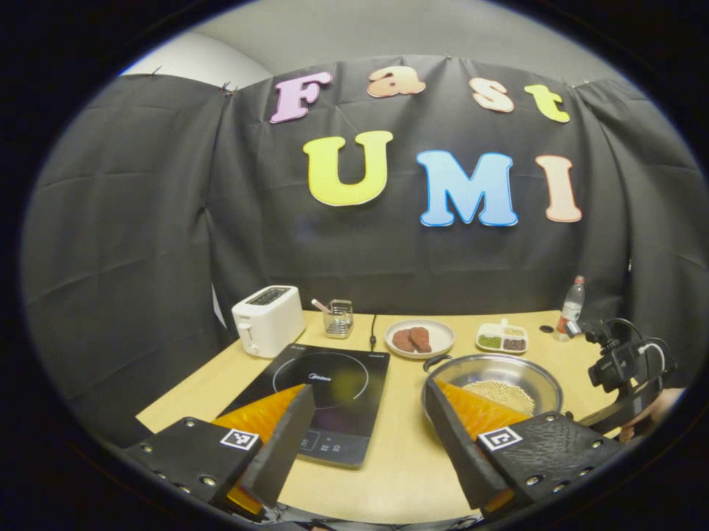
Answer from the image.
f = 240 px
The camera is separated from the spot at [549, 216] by 688 millimetres.
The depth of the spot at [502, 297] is 801 millimetres.
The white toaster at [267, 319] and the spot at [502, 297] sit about 848 millimetres from each other.
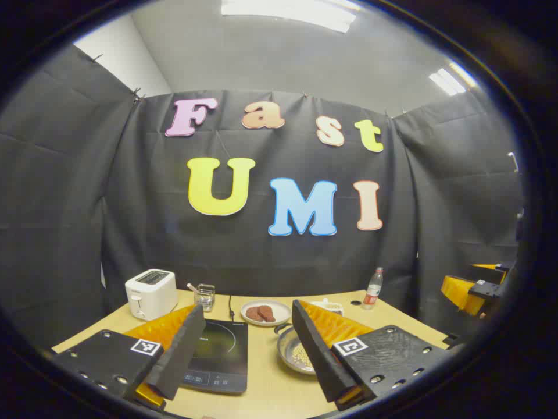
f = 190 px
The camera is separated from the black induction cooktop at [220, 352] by 328 millimetres.
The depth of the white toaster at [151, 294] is 439 millimetres.
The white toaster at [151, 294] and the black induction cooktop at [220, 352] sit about 310 millimetres from each other.
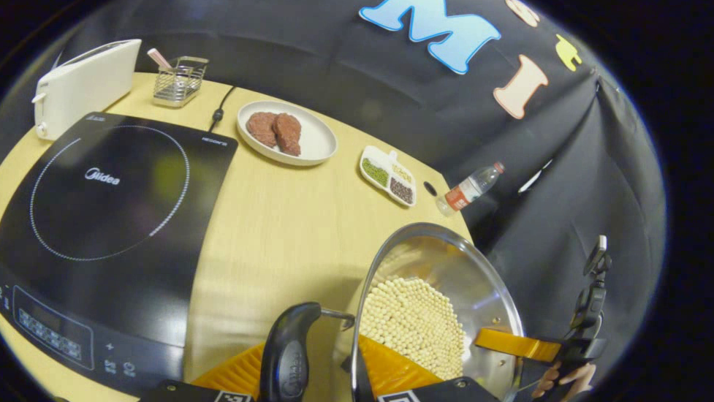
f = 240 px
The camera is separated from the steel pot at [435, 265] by 249 millimetres.
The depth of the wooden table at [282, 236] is 289 millimetres.
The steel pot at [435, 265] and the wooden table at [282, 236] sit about 196 millimetres from each other.
